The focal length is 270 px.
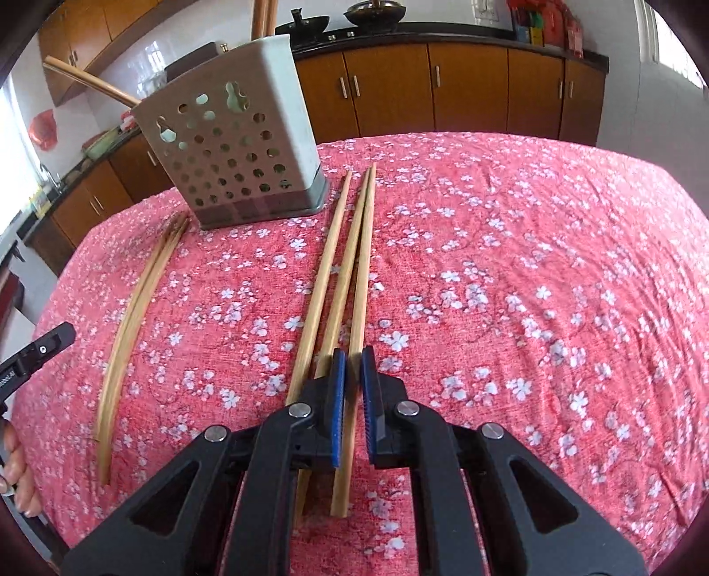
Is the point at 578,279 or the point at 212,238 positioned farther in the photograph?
the point at 212,238

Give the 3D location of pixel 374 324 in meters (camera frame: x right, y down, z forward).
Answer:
(0.011, 0.019, 0.143)

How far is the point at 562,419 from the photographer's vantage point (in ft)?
0.295

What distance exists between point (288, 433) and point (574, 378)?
13.4cm

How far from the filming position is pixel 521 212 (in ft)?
0.587

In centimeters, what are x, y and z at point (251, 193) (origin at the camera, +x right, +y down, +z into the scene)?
(-8.4, -7.7, 20.4)

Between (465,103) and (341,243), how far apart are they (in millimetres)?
1342

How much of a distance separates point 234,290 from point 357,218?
0.334ft

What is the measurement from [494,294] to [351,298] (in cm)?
8.2

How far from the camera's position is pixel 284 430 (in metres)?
0.068

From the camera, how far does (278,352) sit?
0.466 feet

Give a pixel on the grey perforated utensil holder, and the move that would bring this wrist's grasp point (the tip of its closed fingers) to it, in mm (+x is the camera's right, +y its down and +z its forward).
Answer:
[231, 150], offset (-92, -138, 41)

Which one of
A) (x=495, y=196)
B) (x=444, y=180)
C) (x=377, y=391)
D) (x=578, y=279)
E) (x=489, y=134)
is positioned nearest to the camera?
(x=377, y=391)

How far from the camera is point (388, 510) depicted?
0.279 feet

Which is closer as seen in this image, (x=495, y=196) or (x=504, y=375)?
(x=504, y=375)

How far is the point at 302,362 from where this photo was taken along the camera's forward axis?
0.434ft

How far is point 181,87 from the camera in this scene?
4.73 inches

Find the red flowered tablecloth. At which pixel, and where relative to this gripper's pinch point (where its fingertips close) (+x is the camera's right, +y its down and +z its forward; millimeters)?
[532, 266], offset (113, -51, 19)

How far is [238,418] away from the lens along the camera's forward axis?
12.0cm
